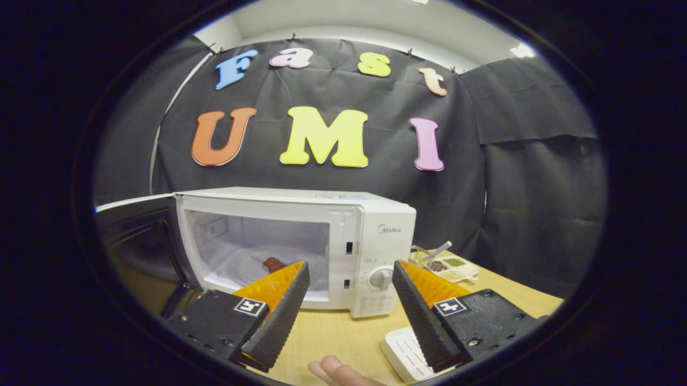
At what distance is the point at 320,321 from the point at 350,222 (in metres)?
0.227

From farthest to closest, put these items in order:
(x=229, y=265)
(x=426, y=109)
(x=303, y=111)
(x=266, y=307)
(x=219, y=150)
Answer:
(x=426, y=109) → (x=303, y=111) → (x=219, y=150) → (x=229, y=265) → (x=266, y=307)

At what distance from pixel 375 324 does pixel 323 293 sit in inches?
4.97

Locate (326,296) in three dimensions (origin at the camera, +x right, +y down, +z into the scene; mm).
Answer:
(-36, 220, 278)

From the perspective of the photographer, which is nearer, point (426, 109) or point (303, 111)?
point (303, 111)

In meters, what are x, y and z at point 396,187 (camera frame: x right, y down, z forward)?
(0.221, -0.042, 0.712)

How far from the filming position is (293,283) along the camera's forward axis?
0.106 metres

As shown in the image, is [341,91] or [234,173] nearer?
[234,173]

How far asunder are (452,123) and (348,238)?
0.951 metres

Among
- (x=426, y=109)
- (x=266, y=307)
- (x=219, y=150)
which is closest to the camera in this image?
(x=266, y=307)

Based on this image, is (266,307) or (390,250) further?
(390,250)

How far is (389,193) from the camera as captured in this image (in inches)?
27.87

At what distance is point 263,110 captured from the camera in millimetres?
585

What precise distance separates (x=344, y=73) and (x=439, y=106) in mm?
560

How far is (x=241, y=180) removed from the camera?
0.576 m

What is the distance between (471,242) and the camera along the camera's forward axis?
0.791 metres

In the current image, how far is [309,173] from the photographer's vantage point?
0.653m

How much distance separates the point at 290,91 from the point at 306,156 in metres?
0.382

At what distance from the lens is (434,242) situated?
756 mm

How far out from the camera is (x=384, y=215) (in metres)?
0.224

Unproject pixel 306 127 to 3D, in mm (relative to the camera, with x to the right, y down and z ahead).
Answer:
(-159, -319, 644)

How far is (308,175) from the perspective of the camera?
2.141 feet

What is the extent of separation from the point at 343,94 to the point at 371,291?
0.835 m
